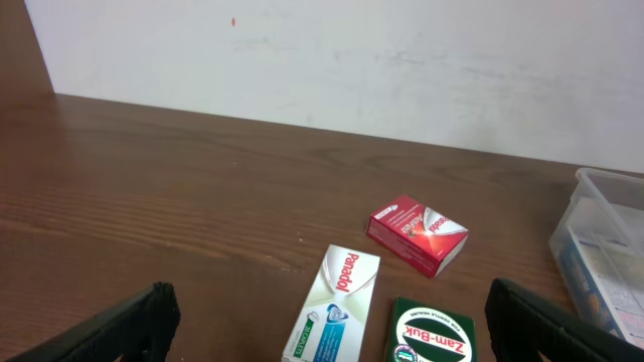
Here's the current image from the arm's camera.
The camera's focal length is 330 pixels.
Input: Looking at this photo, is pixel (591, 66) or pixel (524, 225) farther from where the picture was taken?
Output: Pixel (591, 66)
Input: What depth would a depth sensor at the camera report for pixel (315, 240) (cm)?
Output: 35.8cm
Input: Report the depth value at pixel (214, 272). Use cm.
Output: 30.7cm
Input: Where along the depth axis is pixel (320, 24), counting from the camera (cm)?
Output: 51.8cm
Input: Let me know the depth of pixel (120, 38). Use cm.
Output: 55.5cm
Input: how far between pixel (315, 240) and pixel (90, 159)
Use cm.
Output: 34.0cm
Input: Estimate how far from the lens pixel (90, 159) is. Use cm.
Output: 44.7cm
